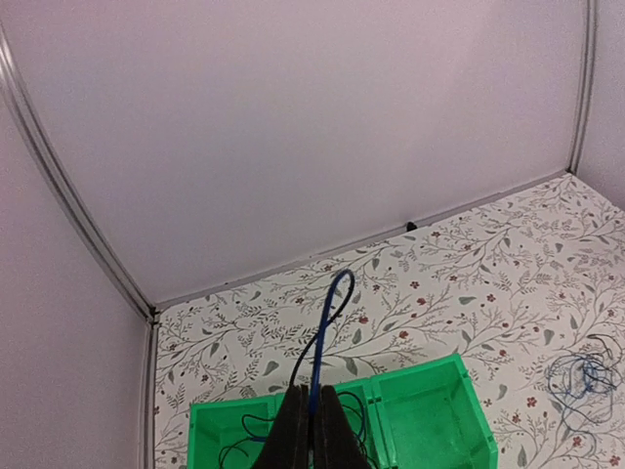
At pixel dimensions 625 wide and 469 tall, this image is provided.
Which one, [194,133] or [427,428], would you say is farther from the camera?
[194,133]

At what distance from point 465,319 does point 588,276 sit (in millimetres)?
283

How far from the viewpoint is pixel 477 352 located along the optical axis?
0.445 meters

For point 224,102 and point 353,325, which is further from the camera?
point 353,325

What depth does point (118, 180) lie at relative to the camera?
512 millimetres

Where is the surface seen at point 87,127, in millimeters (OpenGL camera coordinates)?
(-364, 168, -446)

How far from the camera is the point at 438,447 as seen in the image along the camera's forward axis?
35.1 centimetres

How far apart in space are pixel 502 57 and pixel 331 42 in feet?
1.208

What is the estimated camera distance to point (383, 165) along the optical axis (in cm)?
62.5

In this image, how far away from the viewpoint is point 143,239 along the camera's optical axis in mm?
588

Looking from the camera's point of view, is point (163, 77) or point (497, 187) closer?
point (163, 77)

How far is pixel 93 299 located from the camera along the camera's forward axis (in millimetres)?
505

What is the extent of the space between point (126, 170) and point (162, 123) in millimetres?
107

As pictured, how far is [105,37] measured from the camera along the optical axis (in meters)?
0.379

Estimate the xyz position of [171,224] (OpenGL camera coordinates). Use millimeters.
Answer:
(-258, 11, -586)

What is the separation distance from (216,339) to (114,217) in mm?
294

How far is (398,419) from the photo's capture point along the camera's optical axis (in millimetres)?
395
